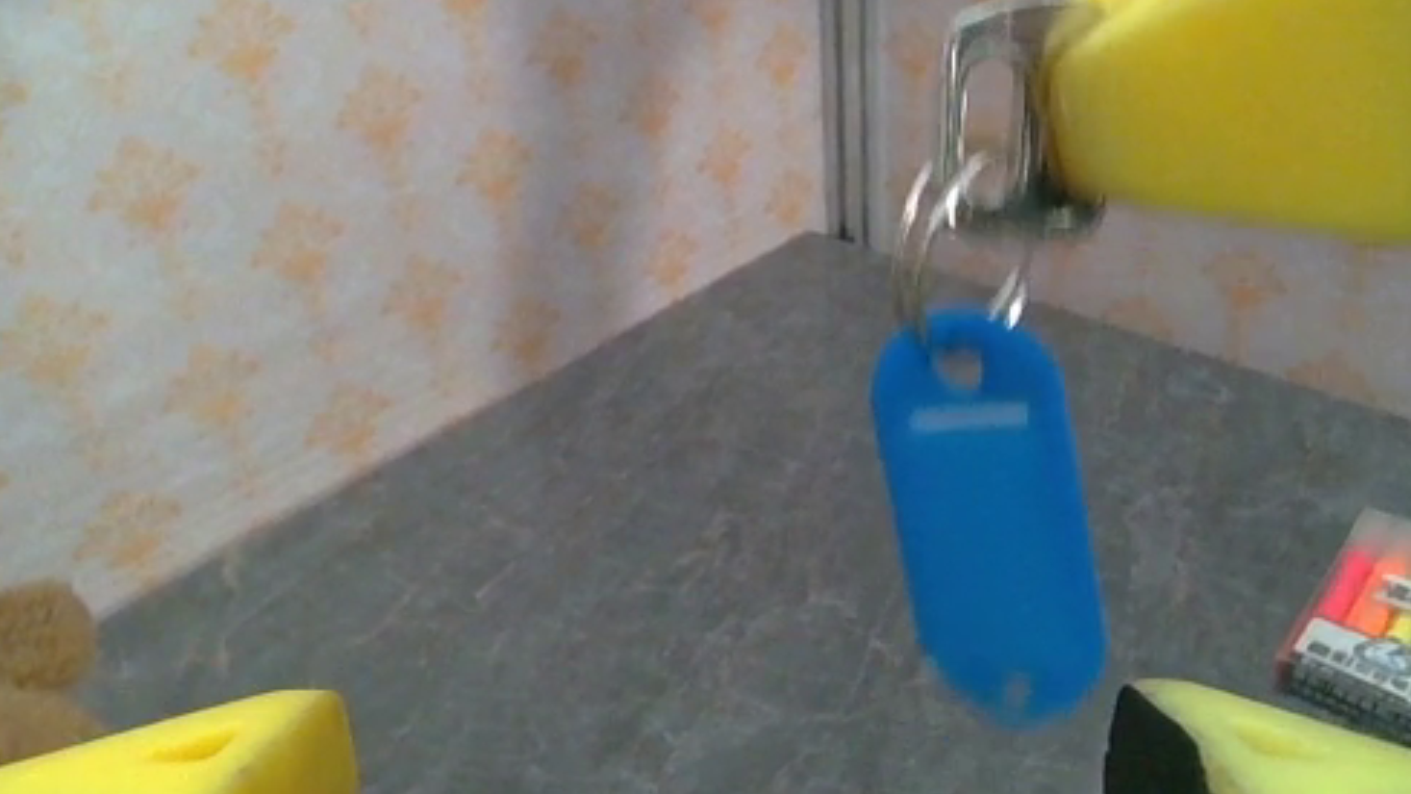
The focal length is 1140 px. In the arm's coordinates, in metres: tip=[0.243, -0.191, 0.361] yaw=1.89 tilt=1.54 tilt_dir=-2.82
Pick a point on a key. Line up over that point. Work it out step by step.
Key: pixel (985, 90)
Going straight down, the gripper lands: below the picture
Offset right in the picture ≈ 0.029 m
Offset up in the picture ≈ 0.047 m
Picture right, in the arm's axes = (cos(yaw), sin(yaw)) = (cos(1.89), sin(1.89)) = (-0.314, 0.949)
Picture up, in the arm's axes = (-sin(yaw), cos(yaw)) = (-0.949, -0.314)
Move = offset right * picture right + offset up * picture up = 0.029 * (-0.314, 0.949) + 0.047 * (-0.949, -0.314) = (-0.054, 0.013) m
Target = tip + move = (0.243, -0.191) + (-0.054, 0.013) = (0.189, -0.178) m
Distance to move = sqrt((-0.054)^2 + 0.013^2) = 0.056 m
Lined up before the move (within 0.02 m)? 0.056 >= 0.02, so no
